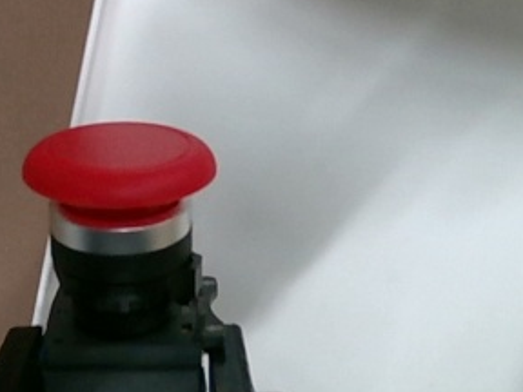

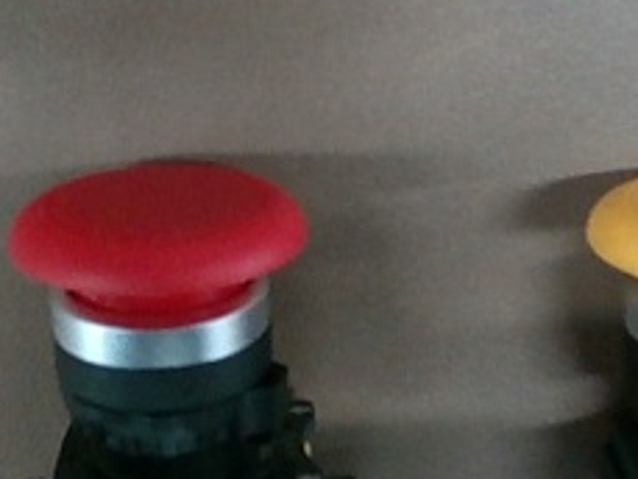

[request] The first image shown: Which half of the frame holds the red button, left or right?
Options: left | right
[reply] left
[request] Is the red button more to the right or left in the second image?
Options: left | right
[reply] left
